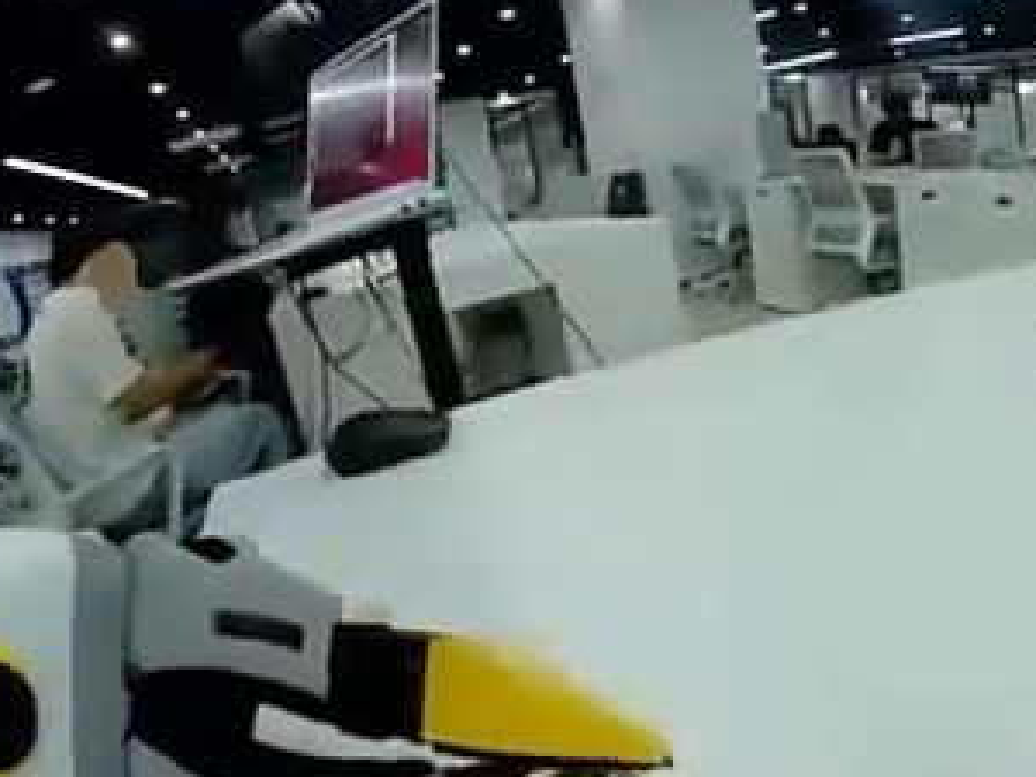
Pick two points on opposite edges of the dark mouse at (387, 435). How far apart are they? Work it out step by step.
Physical span: about 9.6 cm
Endpoints: (325, 456), (447, 416)
Span in pixels = sqrt((447 - 325)^2 + (456 - 416)^2) = 128 px
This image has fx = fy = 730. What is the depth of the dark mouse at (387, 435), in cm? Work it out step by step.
Distance from the camera = focal length * physical span / span in pixels = 730 * 9.6 / 128 = 54.8 cm
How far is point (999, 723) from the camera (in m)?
0.205
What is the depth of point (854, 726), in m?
0.219
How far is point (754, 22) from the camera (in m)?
3.945
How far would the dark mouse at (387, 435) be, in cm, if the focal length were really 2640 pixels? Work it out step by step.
Distance from the camera = focal length * physical span / span in pixels = 2640 * 9.6 / 128 = 198.0 cm
